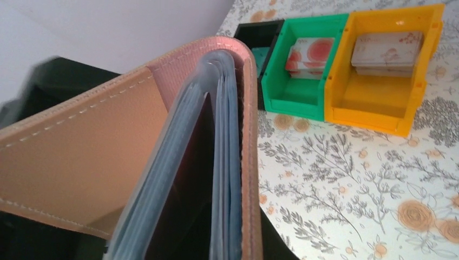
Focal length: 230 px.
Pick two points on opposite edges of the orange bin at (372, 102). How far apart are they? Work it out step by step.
Physical size ≈ 12.4 cm
Opposite edges: (337, 49), (425, 74)
Size in pixels = √((425 − 337)² + (74 − 49)²) = 91 px
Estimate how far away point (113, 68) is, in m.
0.584
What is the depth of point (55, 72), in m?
0.122
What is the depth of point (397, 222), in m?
0.326
